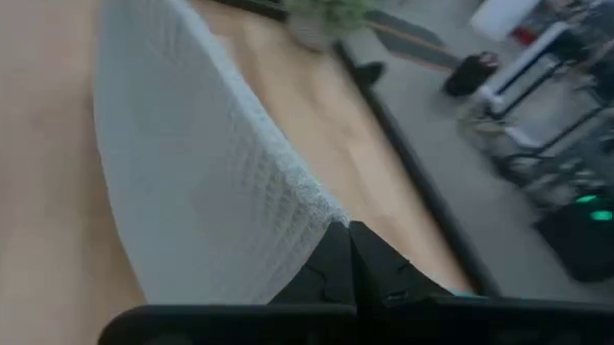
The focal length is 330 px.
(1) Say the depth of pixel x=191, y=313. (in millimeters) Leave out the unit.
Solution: 35
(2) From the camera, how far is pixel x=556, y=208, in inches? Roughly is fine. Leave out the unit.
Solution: 96
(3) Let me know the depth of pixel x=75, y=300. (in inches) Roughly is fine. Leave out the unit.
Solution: 9
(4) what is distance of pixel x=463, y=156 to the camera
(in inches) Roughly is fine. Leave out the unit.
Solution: 104
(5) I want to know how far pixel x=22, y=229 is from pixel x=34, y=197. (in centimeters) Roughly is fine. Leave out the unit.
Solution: 3
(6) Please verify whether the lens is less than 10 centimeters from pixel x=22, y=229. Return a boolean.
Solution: False
